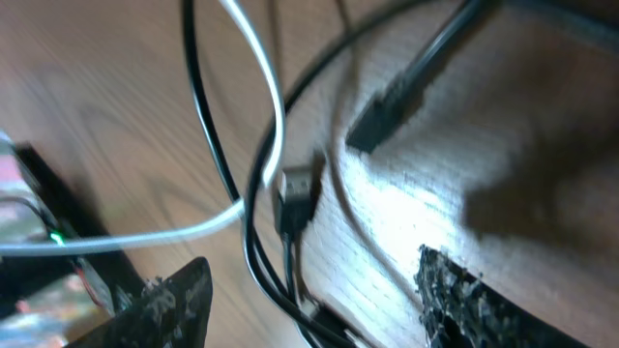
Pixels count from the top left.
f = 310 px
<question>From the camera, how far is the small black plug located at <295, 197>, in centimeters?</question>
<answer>13.5 cm.</answer>
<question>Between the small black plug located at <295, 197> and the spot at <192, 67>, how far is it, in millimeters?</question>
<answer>Around 85 mm, point to point.</answer>
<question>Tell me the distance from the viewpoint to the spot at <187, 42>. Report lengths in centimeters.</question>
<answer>The camera is 15.5 cm from the spot at <187, 42>.</answer>
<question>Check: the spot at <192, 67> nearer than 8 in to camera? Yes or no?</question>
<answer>yes</answer>
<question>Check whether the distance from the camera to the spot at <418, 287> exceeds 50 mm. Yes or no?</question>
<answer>yes</answer>
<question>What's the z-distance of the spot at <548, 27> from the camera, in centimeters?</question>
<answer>7.3 cm.</answer>
